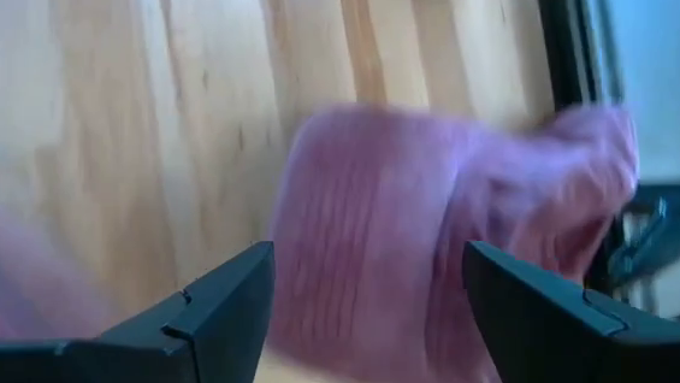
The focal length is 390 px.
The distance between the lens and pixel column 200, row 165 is 183 millimetres.
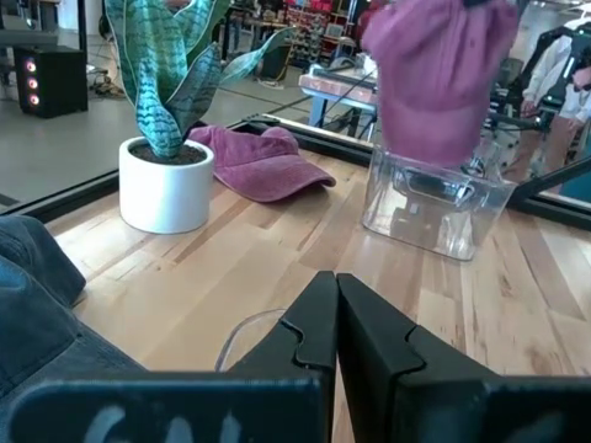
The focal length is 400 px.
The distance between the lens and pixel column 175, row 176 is 396 millimetres.
